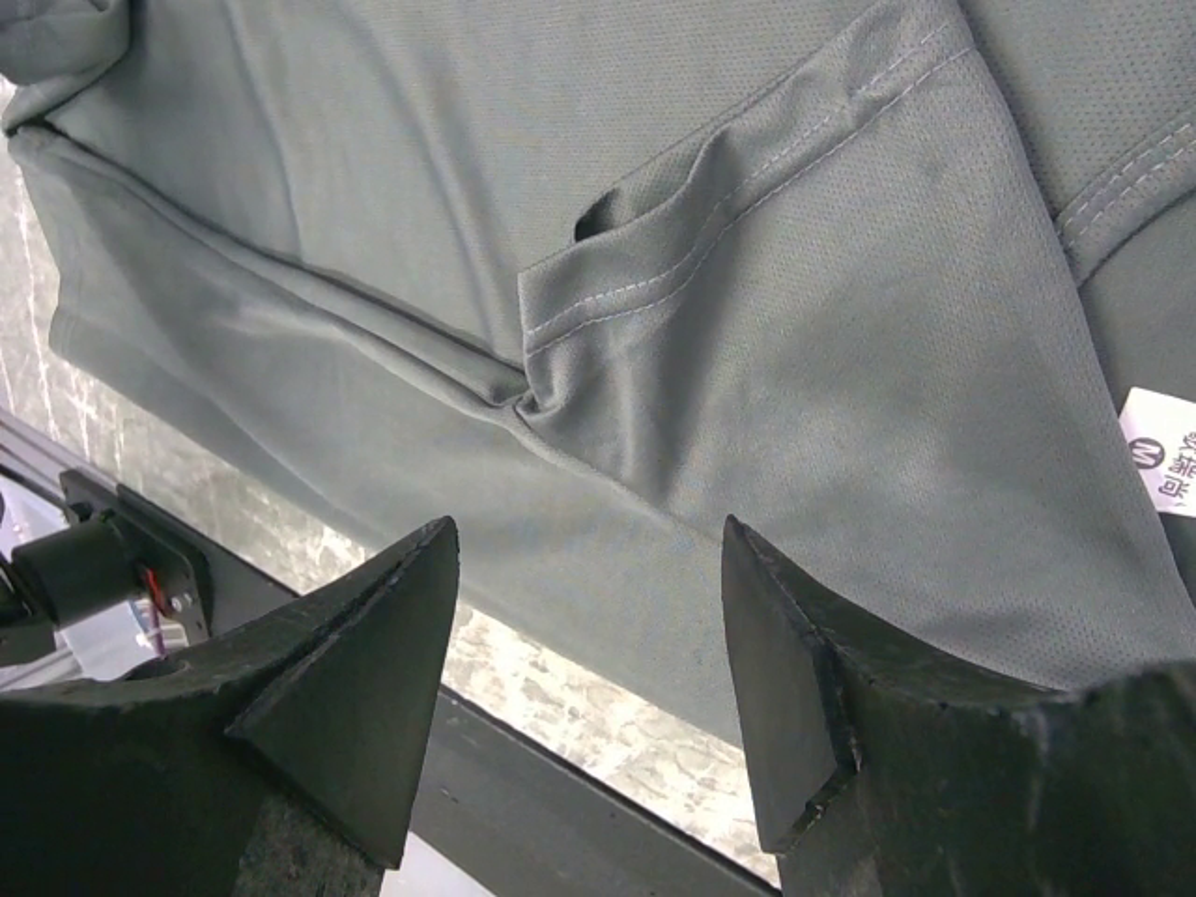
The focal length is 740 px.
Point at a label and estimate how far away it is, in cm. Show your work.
Pixel: (1163, 451)
Endpoints: (1157, 393), (1157, 511)
Size in the image = 511 − 393 = 118 px
Physical size ≈ 2.5 cm
Distance from the camera = focal length × physical size / size in the image = 740 × 2.5 / 118 = 15.7 cm
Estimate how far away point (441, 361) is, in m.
0.254
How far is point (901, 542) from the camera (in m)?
0.188
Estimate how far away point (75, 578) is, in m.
0.473
